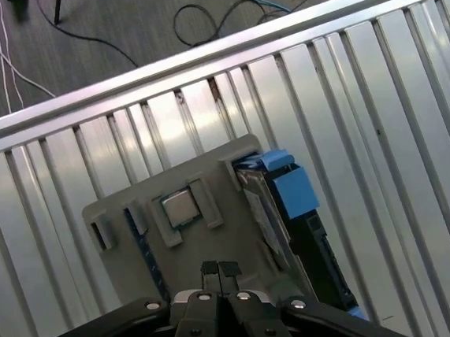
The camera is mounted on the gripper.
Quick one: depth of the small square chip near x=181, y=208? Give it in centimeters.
32.8cm
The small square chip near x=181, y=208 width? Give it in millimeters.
32mm
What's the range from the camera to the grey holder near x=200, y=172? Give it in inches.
13.2in
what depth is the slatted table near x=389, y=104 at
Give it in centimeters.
35.4cm
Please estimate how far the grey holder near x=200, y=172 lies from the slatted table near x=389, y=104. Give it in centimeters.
23.0cm
